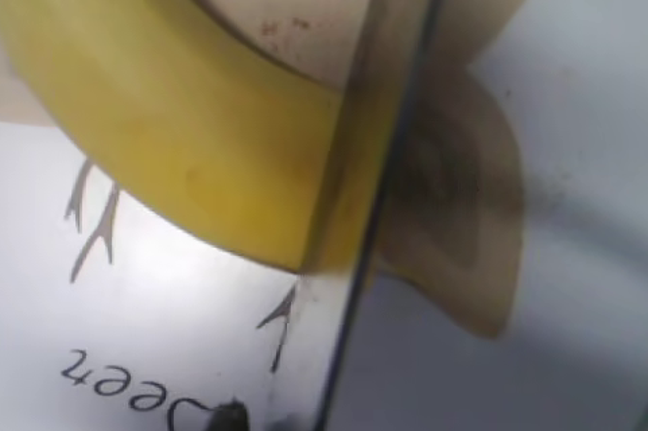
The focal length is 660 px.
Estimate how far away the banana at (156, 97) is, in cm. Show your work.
Physical span: about 3.5 cm
Opposite edges: (106, 170), (210, 19)
Apparent span = sqrt((210 - 106)^2 + (170 - 19)^2) = 183 px
Depth = focal length * physical span / apparent span = 660 * 3.5 / 183 = 12.6 cm
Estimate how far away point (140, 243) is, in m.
0.15
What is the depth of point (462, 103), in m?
0.14
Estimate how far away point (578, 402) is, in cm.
14.9
